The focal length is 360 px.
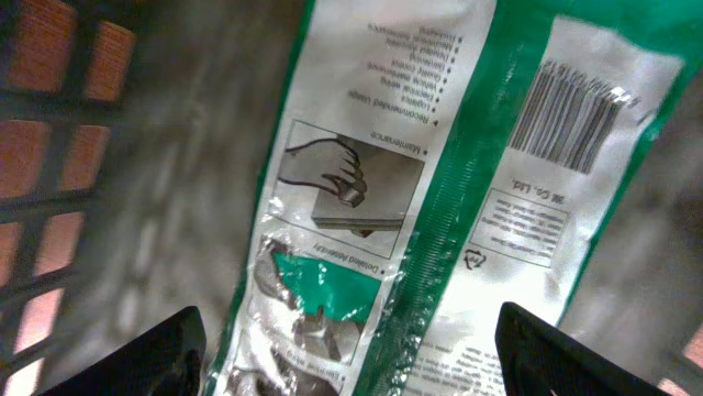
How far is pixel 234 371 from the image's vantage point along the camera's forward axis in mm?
161

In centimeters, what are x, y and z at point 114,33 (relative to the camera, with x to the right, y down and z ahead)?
(-8.1, -5.6, 11.9)

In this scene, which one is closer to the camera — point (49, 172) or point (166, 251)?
point (49, 172)

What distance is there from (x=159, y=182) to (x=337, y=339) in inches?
4.00

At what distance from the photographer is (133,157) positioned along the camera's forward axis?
147 millimetres

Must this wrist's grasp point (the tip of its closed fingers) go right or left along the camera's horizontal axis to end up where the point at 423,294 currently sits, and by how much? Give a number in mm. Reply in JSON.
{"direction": "right", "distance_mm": 28}

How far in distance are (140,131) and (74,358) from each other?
11.4 centimetres

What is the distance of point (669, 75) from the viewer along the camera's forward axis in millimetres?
125

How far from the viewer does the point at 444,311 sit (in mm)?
140

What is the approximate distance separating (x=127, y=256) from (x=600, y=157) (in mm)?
200

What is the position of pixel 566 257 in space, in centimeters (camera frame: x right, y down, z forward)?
(8.2, 2.3, 13.7)

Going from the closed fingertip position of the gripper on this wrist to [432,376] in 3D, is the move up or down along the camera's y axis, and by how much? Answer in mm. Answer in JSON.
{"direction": "down", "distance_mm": 39}

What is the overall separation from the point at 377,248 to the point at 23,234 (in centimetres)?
12.4

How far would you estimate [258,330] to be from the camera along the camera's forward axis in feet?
0.50

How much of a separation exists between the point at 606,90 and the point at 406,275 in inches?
3.87

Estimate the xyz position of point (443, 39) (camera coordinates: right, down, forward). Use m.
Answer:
(0.032, -0.057, 0.126)

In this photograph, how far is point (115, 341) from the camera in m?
0.17

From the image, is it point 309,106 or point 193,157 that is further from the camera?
point 193,157

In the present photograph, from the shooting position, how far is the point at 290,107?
0.14m

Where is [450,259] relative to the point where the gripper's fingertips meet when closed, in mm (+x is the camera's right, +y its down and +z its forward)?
(38, -11, 41)

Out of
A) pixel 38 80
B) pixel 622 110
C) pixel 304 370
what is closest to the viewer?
pixel 38 80

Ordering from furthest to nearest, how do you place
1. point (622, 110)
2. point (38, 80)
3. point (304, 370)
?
point (304, 370)
point (622, 110)
point (38, 80)

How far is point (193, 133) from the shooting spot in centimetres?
15.1

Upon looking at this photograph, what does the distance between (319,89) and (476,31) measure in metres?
0.06

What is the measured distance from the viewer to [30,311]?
0.14 metres

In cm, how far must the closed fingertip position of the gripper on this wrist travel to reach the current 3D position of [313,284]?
5.0
